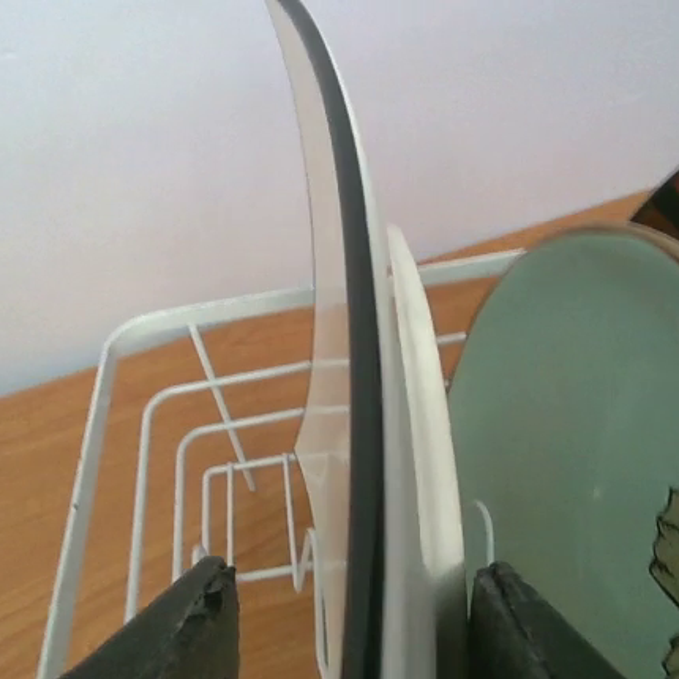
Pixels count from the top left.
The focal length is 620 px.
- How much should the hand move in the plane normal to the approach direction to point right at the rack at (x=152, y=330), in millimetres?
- 88 mm left, 32 mm down
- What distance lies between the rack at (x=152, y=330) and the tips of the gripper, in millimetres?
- About 194 mm
